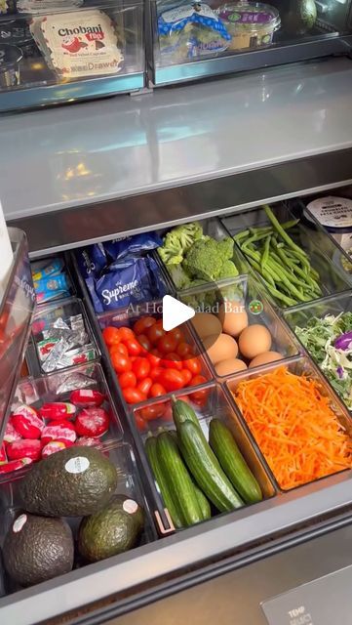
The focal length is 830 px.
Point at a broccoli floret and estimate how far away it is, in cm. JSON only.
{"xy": [179, 242], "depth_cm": 118.3}
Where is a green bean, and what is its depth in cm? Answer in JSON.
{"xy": [282, 229], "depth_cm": 121.7}
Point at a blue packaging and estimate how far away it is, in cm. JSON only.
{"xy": [126, 284], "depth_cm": 114.8}
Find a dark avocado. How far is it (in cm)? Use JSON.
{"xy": [69, 483], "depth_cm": 87.8}
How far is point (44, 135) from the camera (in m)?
1.04
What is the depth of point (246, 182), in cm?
101.7
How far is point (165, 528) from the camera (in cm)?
89.6
